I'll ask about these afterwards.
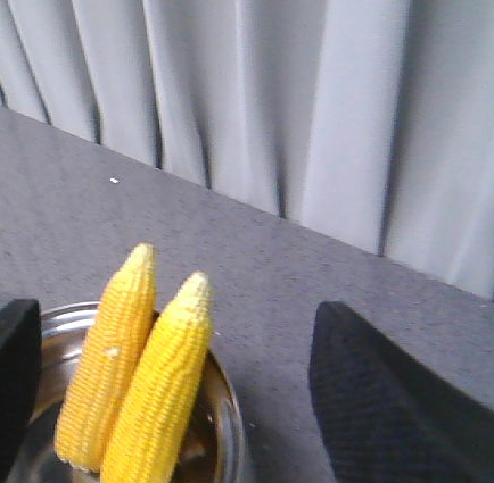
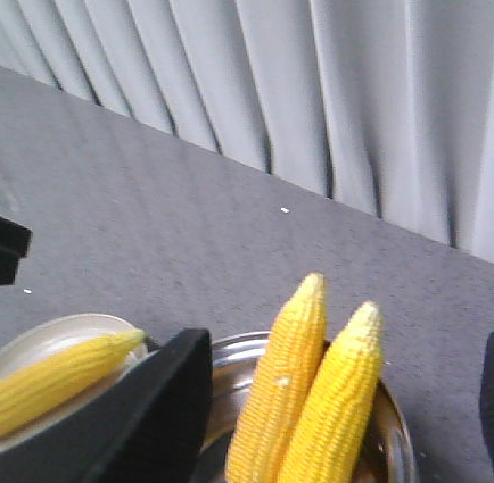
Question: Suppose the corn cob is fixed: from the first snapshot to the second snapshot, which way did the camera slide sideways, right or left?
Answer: left

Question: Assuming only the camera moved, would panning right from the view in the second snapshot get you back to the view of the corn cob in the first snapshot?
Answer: yes

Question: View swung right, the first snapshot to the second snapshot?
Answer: no

